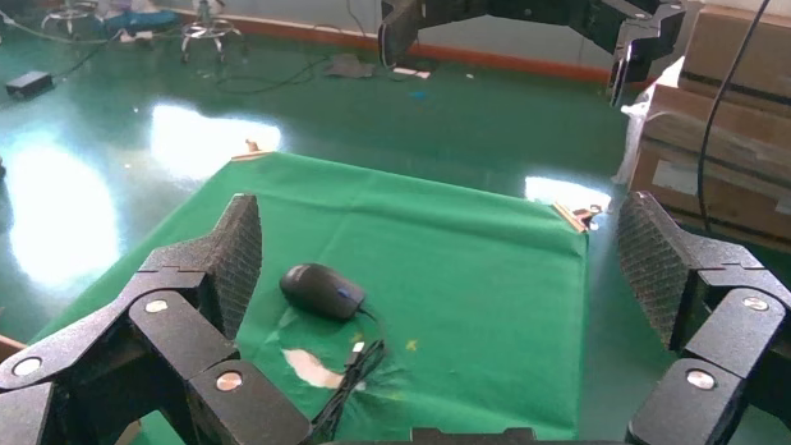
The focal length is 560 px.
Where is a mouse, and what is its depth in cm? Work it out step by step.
Location: (321, 290)
Edges: (282, 275), (362, 306)
Size in pixels = sqrt((362 - 282)^2 + (306 - 275)^2) = 86 px
Physical size ≈ 10.6 cm
Distance from the camera = focal length * physical size / size in pixels = 560 * 10.6 / 86 = 69.0 cm
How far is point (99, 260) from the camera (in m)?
2.179
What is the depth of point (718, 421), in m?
0.077
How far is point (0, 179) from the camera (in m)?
2.615
